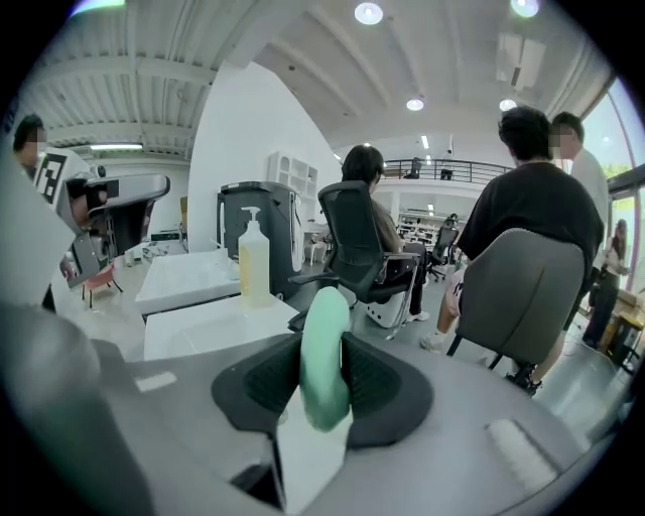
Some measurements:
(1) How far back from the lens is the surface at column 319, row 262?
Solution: Around 290.0 cm.
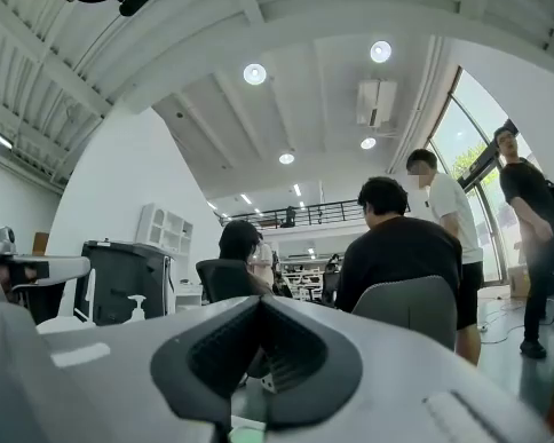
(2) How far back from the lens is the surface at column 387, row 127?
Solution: Around 454.6 cm.
